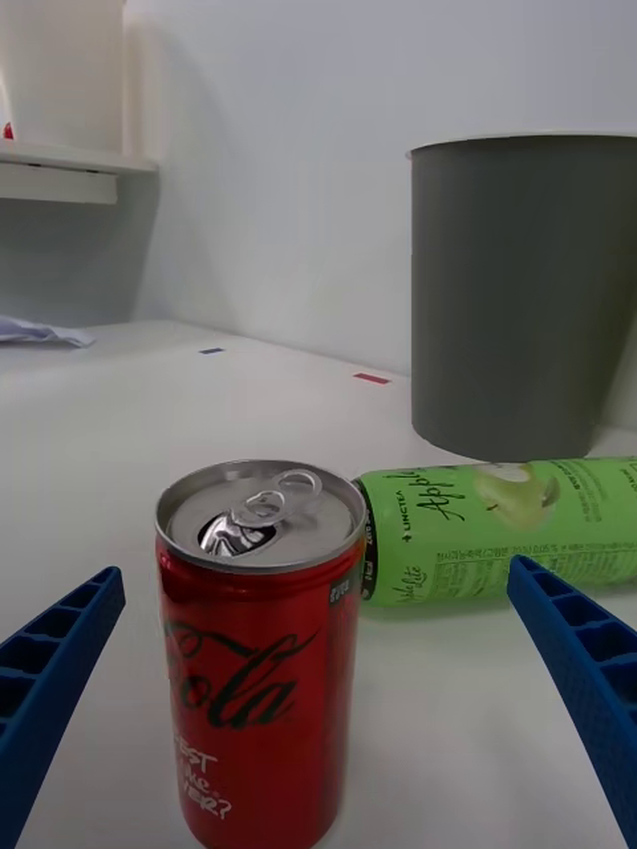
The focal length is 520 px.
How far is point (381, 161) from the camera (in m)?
0.60
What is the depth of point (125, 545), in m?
0.29
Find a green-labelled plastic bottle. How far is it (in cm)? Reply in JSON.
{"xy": [499, 531], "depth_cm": 22.6}
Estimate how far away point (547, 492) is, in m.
0.24
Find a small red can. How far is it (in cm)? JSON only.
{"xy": [258, 657], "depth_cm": 11.5}
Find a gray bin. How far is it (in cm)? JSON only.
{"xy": [526, 293], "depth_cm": 35.4}
